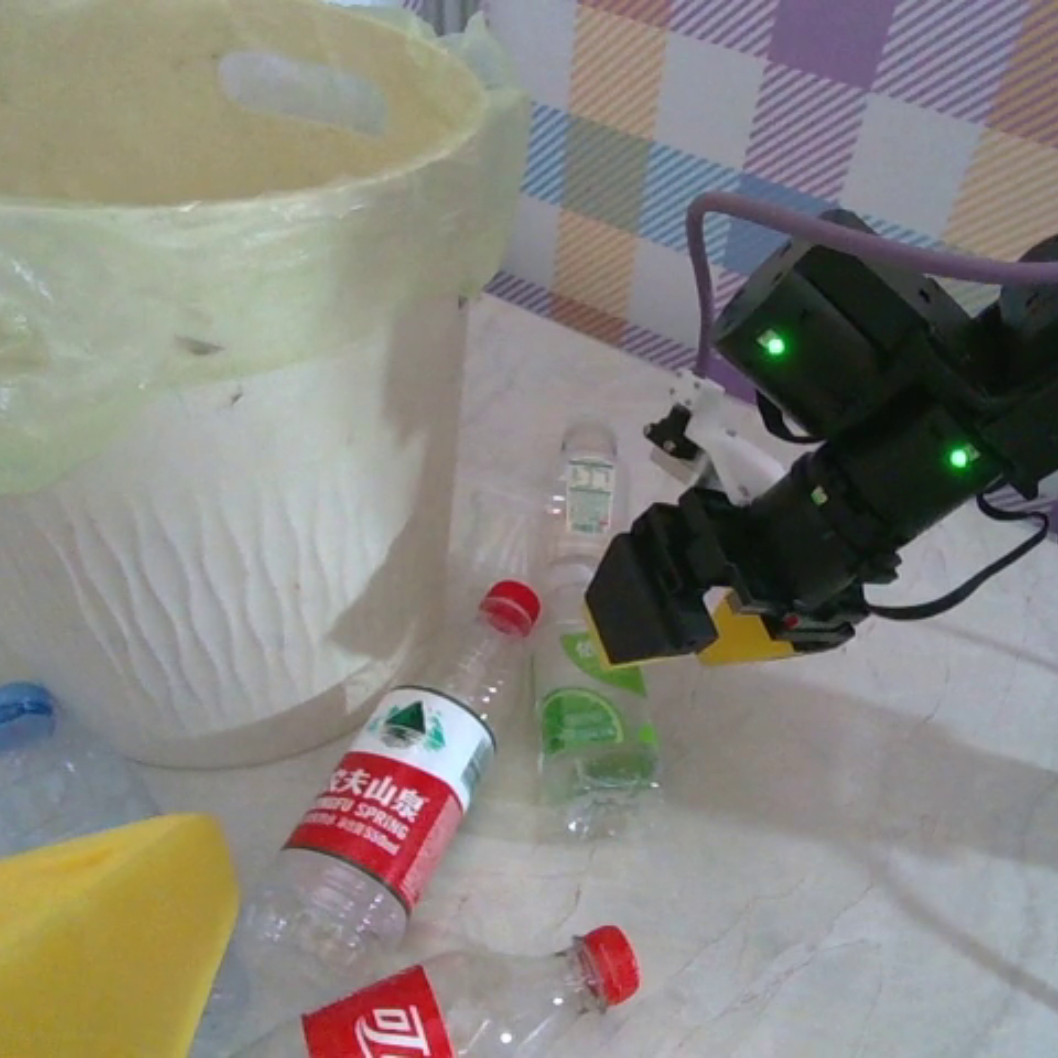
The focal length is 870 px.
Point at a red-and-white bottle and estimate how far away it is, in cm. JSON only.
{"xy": [358, 858], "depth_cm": 35.3}
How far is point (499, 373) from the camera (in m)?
0.740
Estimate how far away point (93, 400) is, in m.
0.257
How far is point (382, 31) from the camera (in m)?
0.402
